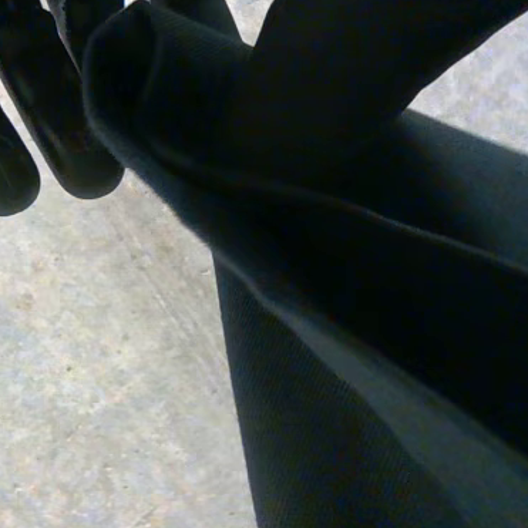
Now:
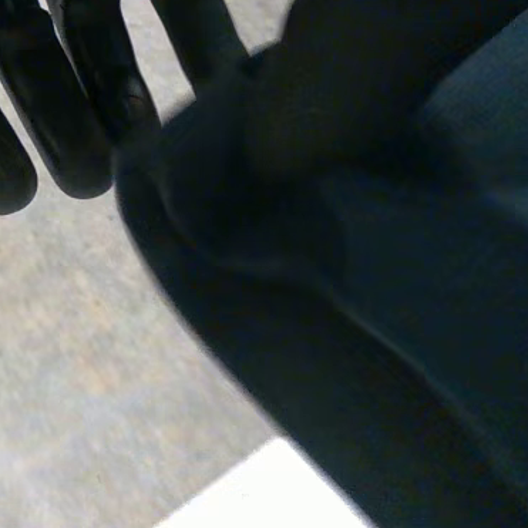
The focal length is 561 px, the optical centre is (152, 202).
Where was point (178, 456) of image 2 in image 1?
out of view
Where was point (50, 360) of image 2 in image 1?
out of view
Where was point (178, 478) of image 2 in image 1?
out of view
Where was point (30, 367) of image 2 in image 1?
out of view
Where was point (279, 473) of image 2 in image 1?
out of view
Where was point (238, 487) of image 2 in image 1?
out of view
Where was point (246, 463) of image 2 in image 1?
out of view
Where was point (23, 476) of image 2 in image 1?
out of view
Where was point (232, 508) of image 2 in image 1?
out of view
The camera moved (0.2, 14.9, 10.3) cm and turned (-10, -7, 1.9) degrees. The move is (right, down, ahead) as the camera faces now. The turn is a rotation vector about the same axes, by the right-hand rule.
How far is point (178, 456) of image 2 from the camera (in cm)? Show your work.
Match in image 1: out of view, so can't triangulate
Depth by eye ~ 52.2 cm
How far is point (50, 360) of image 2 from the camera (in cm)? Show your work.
Match in image 1: out of view, so can't triangulate
Depth by eye ~ 51.7 cm
